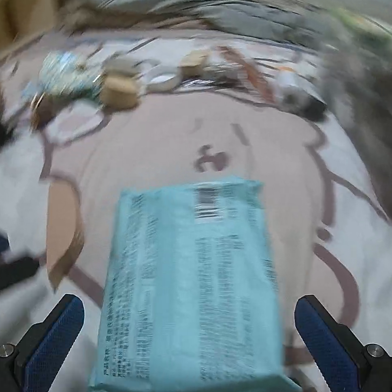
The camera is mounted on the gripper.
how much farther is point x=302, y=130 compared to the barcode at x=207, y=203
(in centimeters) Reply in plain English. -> Something like 12.1 centimetres.
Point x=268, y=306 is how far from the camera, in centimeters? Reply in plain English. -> That's 10.6 centimetres.
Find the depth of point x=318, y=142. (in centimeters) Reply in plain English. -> 25.2 centimetres or so.
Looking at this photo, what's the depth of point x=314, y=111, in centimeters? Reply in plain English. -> Approximately 28.5 centimetres.
